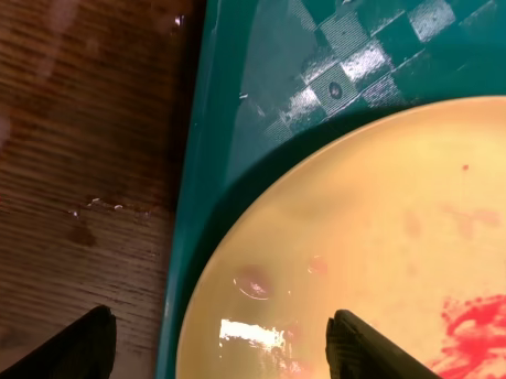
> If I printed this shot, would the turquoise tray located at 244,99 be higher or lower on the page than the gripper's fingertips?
higher
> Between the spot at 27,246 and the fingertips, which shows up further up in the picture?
the spot at 27,246
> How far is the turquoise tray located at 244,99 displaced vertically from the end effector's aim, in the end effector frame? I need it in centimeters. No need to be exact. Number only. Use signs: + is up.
+5
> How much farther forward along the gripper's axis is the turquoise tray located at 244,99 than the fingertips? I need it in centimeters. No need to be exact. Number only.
5
